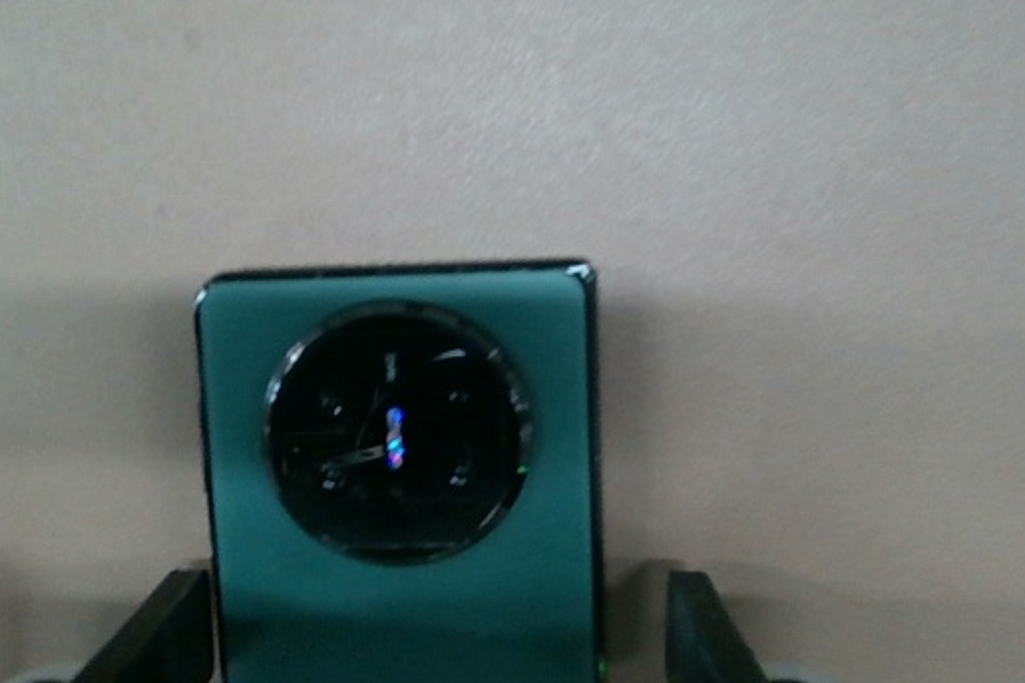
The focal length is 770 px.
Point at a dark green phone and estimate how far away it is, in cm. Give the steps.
Location: (399, 417)
Edge pixels: (211, 521), (595, 513)
Size in pixels = √((595 − 211)² + (521 − 513)²) = 384 px
Real size ≈ 6.8 cm
Depth = focal length × real size / size in pixels = 770 × 6.8 / 384 = 13.6 cm
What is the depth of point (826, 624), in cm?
15.1
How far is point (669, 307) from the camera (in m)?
0.145
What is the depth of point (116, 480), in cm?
14.8
